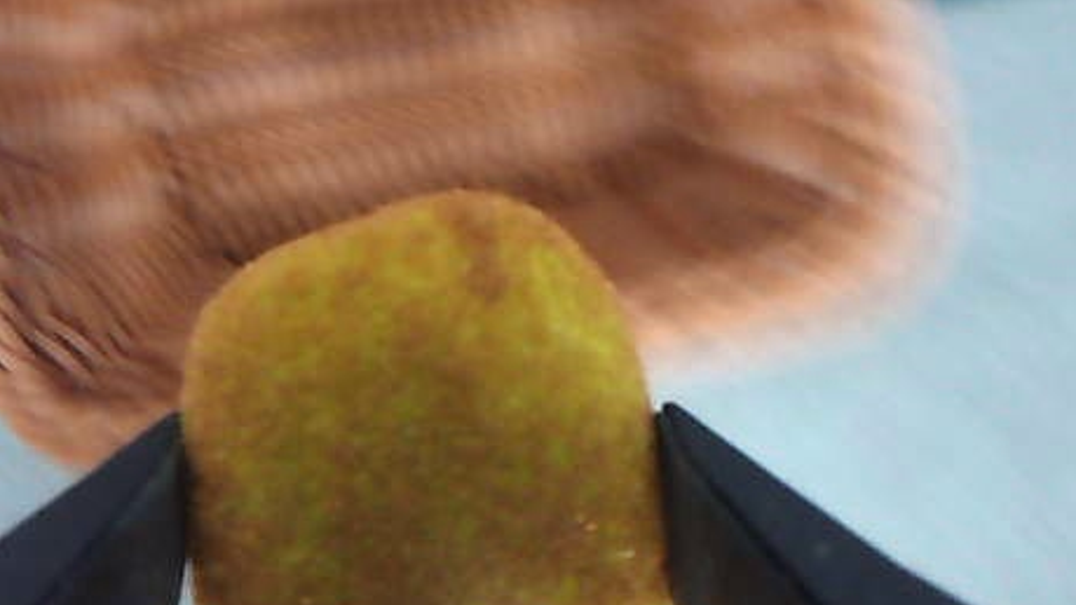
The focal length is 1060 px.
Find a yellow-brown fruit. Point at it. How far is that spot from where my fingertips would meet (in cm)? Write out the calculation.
Where the fingertips would meet: at (436, 439), depth ≈ 12.3 cm
Yellow-brown fruit: at (425, 477), depth ≈ 10.7 cm
Forward = object depth - fingertip depth = 10.7 - 12.3 = -1.6 cm
Right of the fingertips ≈ -0.1 cm
Down from the fingertips ≈ 0.0 cm
Total distance = √(forward² + right² + down²) = √((-1.6)² + (-0.1)² + 0.0²) = 1.6 cm
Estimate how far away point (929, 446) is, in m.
0.269
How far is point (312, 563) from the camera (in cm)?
10.6
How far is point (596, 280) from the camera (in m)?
0.120
